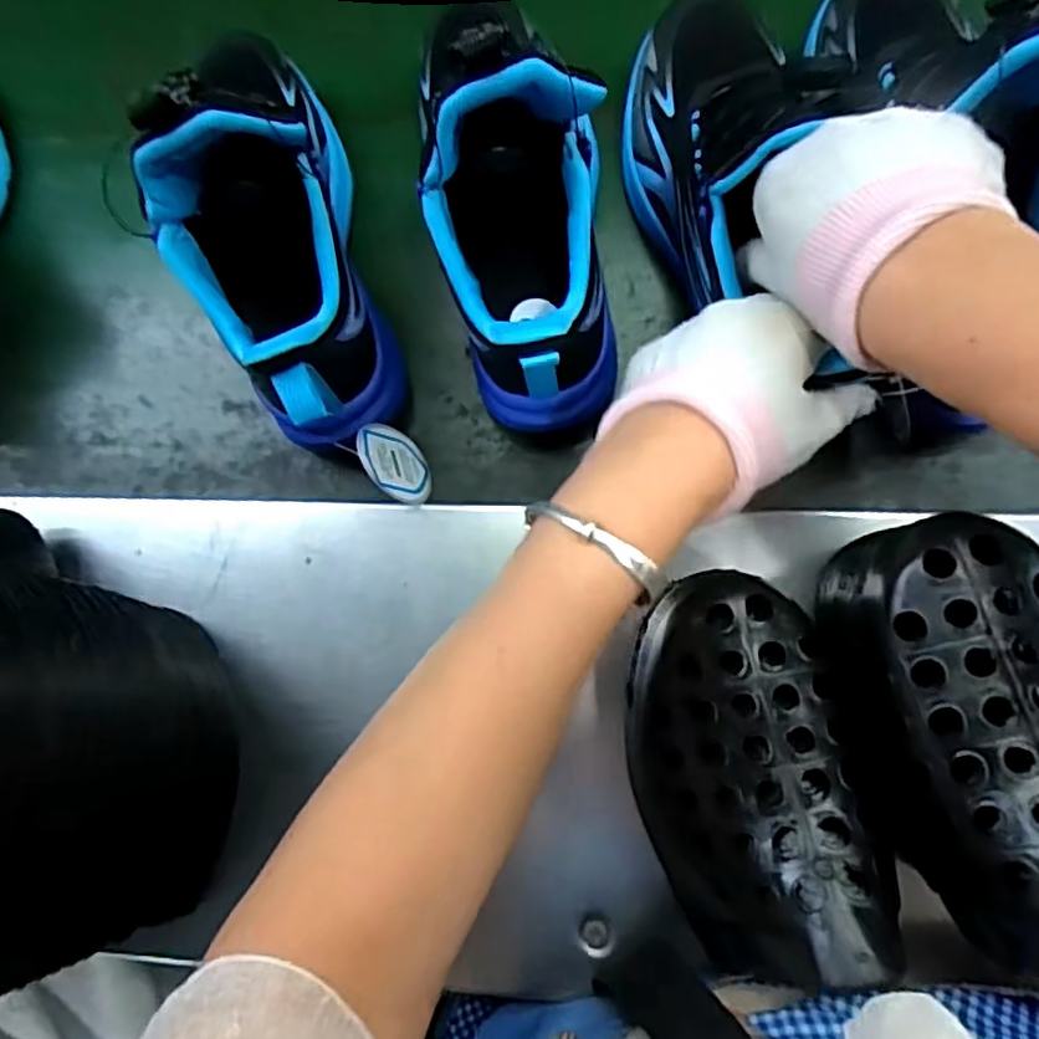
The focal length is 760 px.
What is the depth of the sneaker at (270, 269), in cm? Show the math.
Opposite edges: (168, 75), (354, 447)
Physical size parallel to the image plane ≈ 20.6 cm
Size in pixels = √((354 − 168)² + (447 − 75)²) = 416 px
Depth = focal length × physical size ÷ size in pixels = 760 × 20.6 ÷ 416 = 37.6 cm
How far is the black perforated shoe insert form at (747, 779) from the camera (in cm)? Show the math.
Opposite edges: (675, 580), (821, 991)
Physical size parallel to the image plane ≈ 16.7 cm
Size in pixels = √((821 − 675)² + (991 − 580)²) = 436 px
Depth = focal length × physical size ÷ size in pixels = 760 × 16.7 ÷ 436 = 29.1 cm
